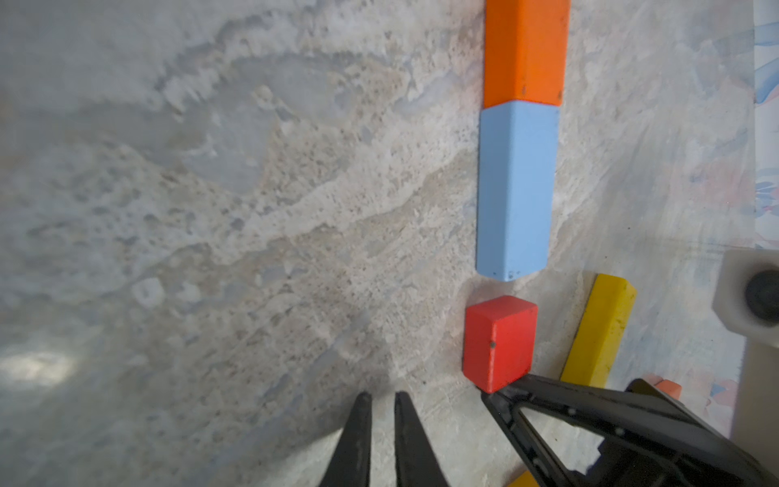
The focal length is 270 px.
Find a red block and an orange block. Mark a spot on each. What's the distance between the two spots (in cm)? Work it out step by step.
Red block: pixel (501, 320), depth ≈ 10.7 cm
Orange block: pixel (526, 43), depth ≈ 8.9 cm
Difference in the image plane ≈ 8.9 cm
Depth difference = 10.7 - 8.9 = 1.8 cm
Total distance = sqrt(difference in the image plane^2 + depth difference^2) = sqrt(8.9^2 + 1.8^2) = 9.1 cm
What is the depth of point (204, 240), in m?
0.065
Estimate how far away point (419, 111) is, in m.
0.089
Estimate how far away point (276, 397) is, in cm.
8.0
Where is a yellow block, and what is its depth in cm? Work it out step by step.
Location: (612, 296)
Edges: (579, 325), (621, 339)
Size in the image = sqrt((621 - 579)^2 + (339 - 325)^2) = 44 px
True size ≈ 2.9 cm
Depth = focal length * true size / size in the image = 270 * 2.9 / 44 = 17.8 cm
